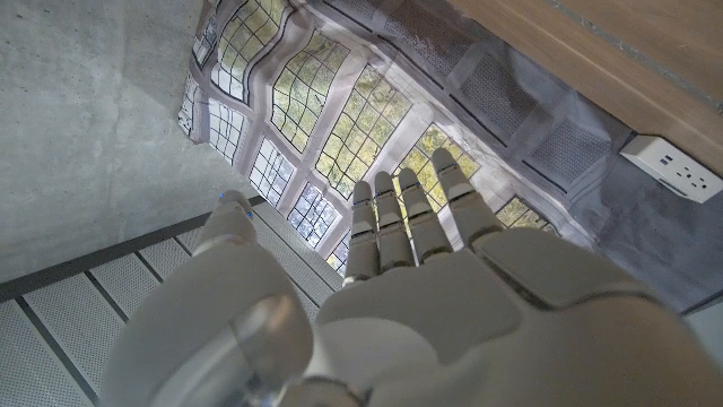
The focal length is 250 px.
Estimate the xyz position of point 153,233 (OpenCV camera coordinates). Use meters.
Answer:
(-1.167, 0.125, 1.447)

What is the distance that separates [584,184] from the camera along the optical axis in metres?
0.58

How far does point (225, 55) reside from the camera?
0.82 meters

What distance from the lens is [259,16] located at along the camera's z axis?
2.663 ft

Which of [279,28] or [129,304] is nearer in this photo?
[279,28]

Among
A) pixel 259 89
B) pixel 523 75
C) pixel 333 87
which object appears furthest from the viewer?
pixel 259 89

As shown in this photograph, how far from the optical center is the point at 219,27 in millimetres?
839

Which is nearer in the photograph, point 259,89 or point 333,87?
point 333,87

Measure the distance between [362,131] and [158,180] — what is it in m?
1.16

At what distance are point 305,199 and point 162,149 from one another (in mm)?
803

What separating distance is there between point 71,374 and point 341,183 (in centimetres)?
118.9

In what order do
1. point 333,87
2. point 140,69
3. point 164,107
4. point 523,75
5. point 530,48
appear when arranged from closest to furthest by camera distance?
point 530,48 → point 523,75 → point 333,87 → point 140,69 → point 164,107

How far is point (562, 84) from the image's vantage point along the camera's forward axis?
1.894 feet

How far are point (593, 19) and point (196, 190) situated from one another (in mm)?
1775

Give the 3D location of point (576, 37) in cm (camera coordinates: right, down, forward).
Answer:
(34.1, -24.4, 38.7)

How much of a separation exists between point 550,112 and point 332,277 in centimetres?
156.1

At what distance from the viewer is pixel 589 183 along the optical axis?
57.6cm

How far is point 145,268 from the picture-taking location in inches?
51.23

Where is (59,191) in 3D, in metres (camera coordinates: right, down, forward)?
(-1.113, -0.063, 0.944)

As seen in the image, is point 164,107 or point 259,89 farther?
point 164,107

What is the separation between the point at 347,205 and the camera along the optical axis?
2.768 ft

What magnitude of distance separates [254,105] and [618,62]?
914mm

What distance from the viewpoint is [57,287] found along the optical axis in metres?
1.06
